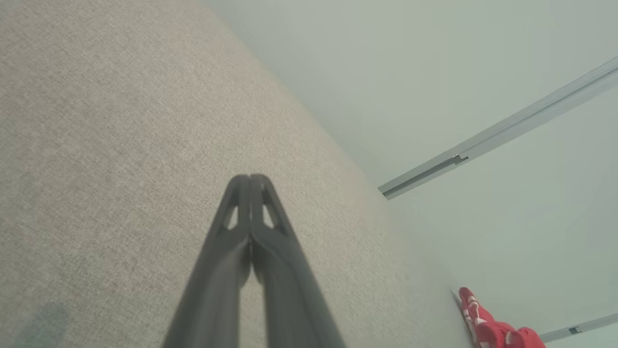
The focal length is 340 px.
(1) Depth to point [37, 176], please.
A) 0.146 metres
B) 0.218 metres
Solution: A
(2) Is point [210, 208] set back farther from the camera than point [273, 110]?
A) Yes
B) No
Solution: B
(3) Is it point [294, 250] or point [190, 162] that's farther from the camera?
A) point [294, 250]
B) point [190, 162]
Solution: B
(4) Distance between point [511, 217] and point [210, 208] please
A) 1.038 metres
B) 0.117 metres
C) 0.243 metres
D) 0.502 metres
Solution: A
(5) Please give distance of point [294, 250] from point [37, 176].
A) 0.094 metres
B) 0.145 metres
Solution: B
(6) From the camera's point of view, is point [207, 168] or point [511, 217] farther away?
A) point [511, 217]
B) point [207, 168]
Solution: A
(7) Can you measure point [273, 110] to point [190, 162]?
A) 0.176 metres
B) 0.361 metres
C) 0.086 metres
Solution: A
